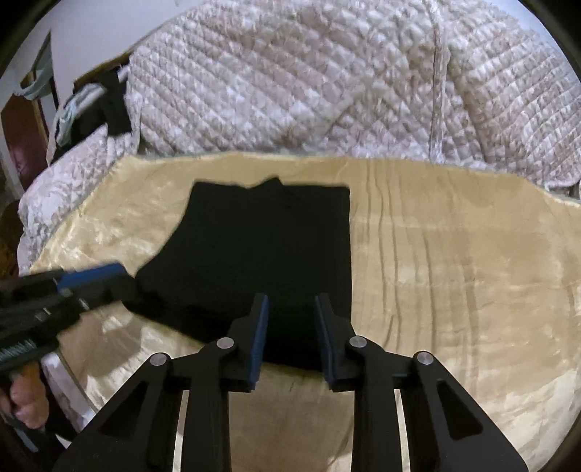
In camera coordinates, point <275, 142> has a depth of 42.1 centimeters.
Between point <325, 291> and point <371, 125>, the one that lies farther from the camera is point <371, 125>.
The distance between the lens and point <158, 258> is 19.0 centimeters.
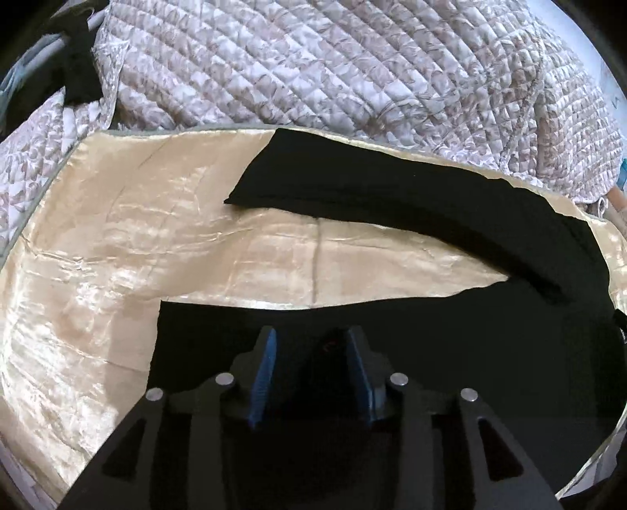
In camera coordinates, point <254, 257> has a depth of 16.6 centimeters.
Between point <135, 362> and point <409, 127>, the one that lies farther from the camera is point <409, 127>.
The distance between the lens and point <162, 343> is 12.1 centimeters.
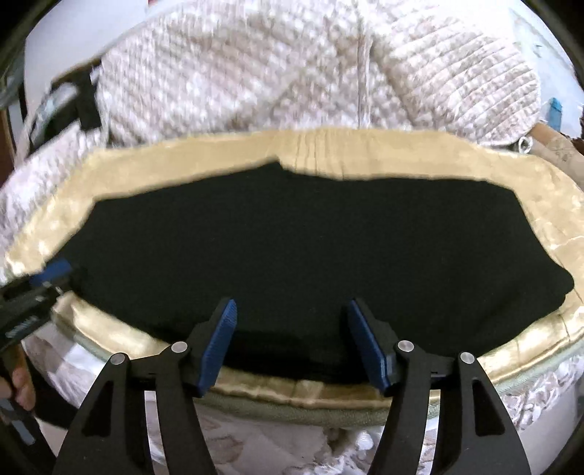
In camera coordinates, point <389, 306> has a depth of 11.4 centimeters.
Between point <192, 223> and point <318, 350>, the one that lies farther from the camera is point <192, 223>.
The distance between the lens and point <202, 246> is 17.2 centimeters.
